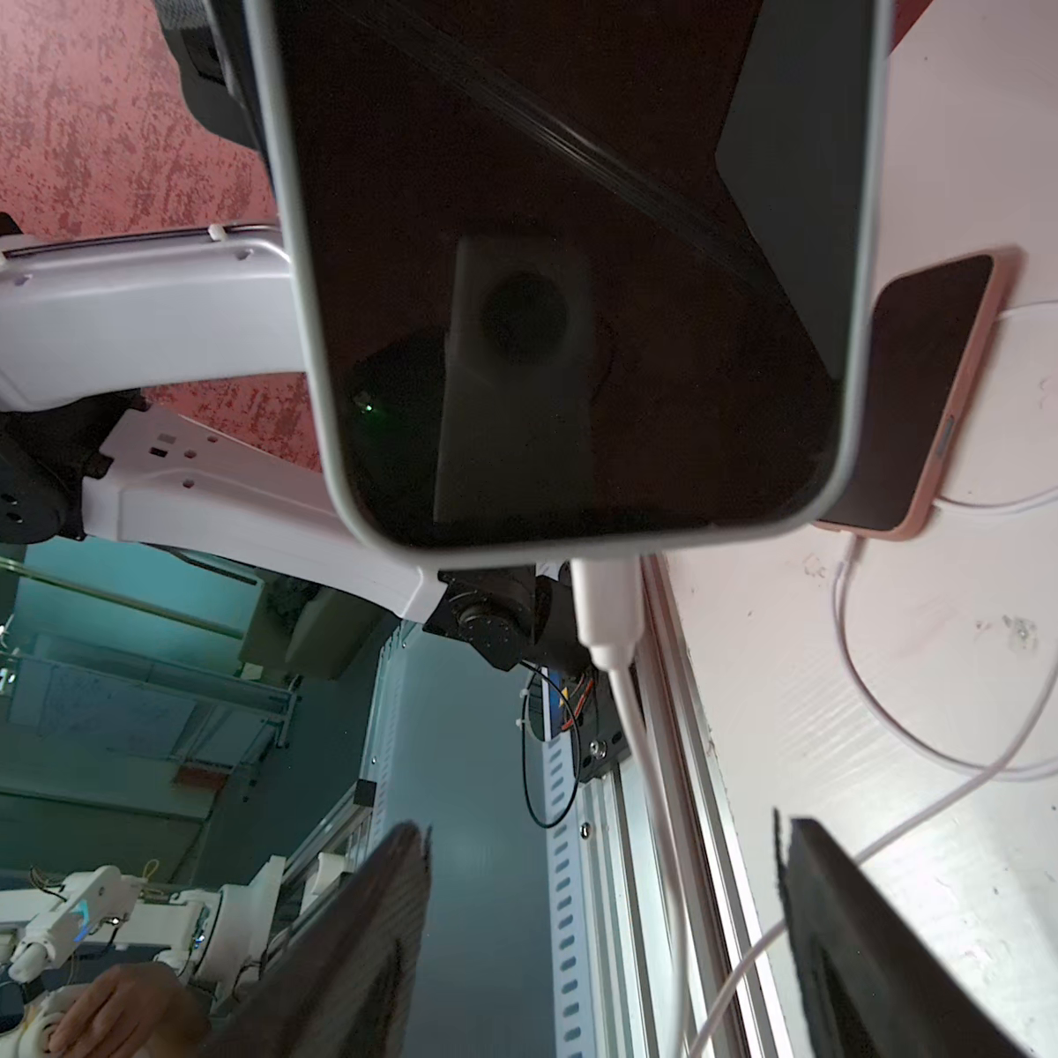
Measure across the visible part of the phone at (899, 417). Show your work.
True size ~ 15.0 cm
Edges: (860, 533), (953, 259)
Size in pixels = sqrt((953 - 860)**2 + (533 - 259)**2) = 289 px
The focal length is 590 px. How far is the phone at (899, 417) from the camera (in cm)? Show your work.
Distance from the camera = focal length * true size / size in pixels = 590 * 15.0 / 289 = 30.6 cm
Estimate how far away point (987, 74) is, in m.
0.372
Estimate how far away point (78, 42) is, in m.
0.463
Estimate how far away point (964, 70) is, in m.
0.389
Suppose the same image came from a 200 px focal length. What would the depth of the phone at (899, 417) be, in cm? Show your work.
Distance from the camera = focal length * true size / size in pixels = 200 * 15.0 / 289 = 10.4 cm
